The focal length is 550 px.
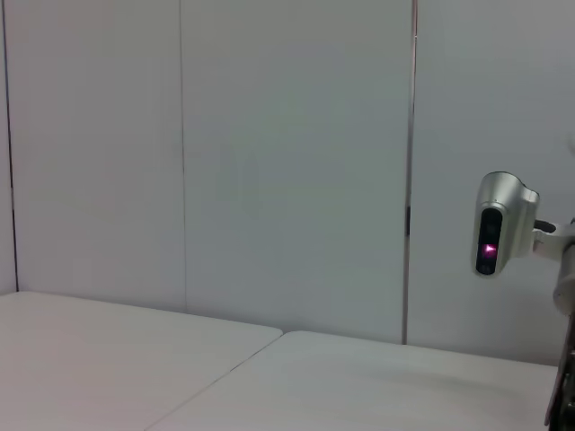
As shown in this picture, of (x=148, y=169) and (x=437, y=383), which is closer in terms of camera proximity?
(x=437, y=383)

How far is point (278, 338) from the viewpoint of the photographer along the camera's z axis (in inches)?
31.72

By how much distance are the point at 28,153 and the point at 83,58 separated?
0.714 ft

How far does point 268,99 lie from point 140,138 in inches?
9.75

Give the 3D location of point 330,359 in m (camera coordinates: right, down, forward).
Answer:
(0.064, 0.185, 0.722)

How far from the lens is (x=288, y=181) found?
831 mm

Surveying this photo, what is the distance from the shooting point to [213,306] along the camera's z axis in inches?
35.92

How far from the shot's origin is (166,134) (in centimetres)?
91.3

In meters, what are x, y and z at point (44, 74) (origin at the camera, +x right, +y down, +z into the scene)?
(-0.430, -0.264, 1.004)

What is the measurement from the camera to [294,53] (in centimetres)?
80.5

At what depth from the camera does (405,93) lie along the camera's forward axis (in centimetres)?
74.5

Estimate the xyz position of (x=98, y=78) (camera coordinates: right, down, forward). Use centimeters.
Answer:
(-31.7, -24.4, 95.7)

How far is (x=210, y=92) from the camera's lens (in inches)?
34.24

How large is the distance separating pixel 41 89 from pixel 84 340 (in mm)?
489

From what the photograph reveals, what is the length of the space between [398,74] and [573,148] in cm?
23.7

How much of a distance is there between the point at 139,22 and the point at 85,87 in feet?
0.511

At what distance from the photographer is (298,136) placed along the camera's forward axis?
81.6cm

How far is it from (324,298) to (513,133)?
348 mm

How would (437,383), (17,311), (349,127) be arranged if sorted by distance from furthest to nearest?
(17,311) → (349,127) → (437,383)

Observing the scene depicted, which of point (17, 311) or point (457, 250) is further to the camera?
point (17, 311)

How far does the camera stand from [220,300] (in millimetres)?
905

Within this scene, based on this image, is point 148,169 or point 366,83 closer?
point 366,83

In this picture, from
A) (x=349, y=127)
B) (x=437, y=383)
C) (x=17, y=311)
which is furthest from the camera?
(x=17, y=311)
